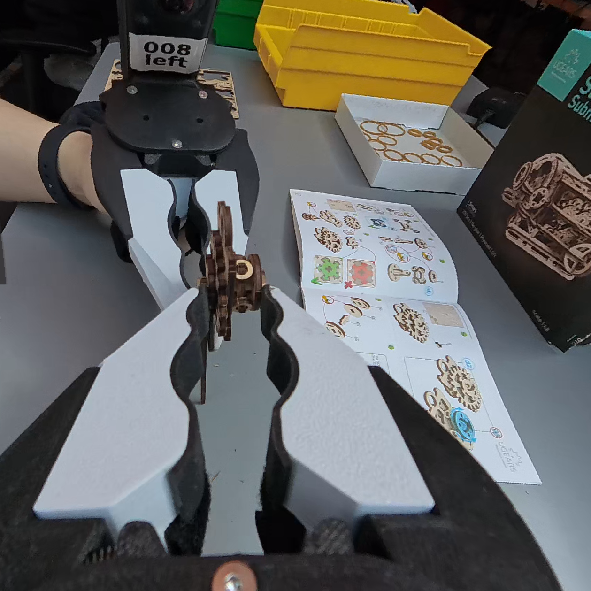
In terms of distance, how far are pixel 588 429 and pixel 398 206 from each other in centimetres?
26.9

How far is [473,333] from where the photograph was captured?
33.4 centimetres

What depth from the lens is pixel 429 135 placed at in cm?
61.5

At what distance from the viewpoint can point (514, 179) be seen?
1.311ft

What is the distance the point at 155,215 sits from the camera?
189 millimetres

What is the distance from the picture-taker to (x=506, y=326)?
0.354 m

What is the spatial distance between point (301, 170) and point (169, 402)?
0.425 metres

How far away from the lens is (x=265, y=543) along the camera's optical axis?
0.619 ft

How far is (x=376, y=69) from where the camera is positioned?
0.577 metres

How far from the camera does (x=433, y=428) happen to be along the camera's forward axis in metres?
0.081

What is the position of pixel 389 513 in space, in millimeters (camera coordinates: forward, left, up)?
(63, -15, -37)

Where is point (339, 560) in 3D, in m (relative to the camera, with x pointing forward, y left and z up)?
(0.052, -0.006, -0.037)

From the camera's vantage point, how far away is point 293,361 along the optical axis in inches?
3.77

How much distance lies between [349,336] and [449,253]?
17.7 cm

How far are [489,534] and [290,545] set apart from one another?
0.163 meters

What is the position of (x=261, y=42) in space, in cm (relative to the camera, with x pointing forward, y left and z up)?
(62.7, 6.1, 39.6)
